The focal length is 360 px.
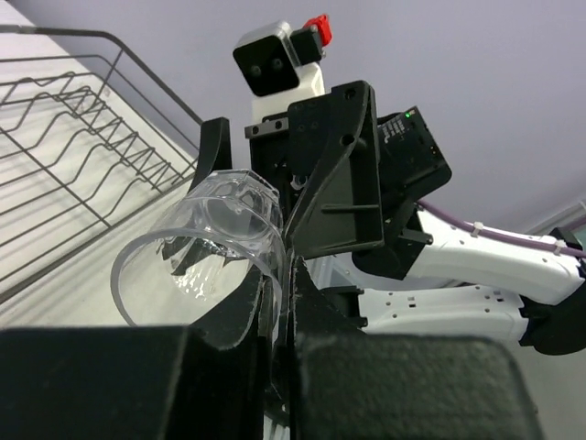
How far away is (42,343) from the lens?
0.103ft

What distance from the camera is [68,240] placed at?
41.9 cm

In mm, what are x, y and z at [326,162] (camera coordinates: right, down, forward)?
(15, -33, 197)

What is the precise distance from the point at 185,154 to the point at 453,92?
48.0 centimetres

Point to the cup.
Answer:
(203,240)

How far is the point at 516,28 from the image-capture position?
510mm

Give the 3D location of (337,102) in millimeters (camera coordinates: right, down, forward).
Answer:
(23, -73, 215)

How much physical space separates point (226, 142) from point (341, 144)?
9.4cm

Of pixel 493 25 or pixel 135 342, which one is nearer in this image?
pixel 135 342

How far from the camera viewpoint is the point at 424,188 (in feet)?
1.004

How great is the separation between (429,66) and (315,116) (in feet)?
1.397

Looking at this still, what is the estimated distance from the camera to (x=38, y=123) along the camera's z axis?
1.591 feet

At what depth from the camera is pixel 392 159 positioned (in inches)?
11.32

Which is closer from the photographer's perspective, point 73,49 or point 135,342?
point 135,342

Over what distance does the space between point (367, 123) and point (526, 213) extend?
0.585 m

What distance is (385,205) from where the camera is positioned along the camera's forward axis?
0.324m

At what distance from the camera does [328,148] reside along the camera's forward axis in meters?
0.203

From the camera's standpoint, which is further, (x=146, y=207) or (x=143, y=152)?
(x=143, y=152)
